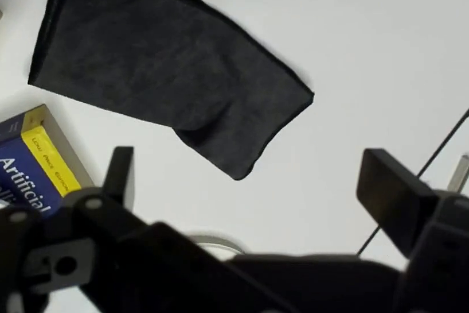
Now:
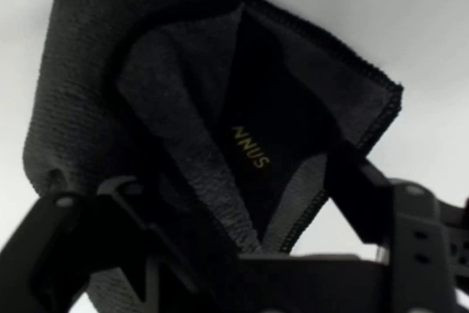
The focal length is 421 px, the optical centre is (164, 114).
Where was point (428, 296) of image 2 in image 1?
on the gripper
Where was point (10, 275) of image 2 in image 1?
on the gripper
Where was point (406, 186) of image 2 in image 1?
on the gripper
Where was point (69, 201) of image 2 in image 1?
on the gripper
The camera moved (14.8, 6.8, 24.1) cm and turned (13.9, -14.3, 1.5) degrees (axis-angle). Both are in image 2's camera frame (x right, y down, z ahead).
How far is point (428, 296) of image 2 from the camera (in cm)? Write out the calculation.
Same point in image 1: it moves with the camera, so can't triangulate
Depth ≈ 7.4 cm
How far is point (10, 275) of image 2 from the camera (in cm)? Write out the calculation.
Same point in image 1: it moves with the camera, so can't triangulate
Depth ≈ 8.8 cm
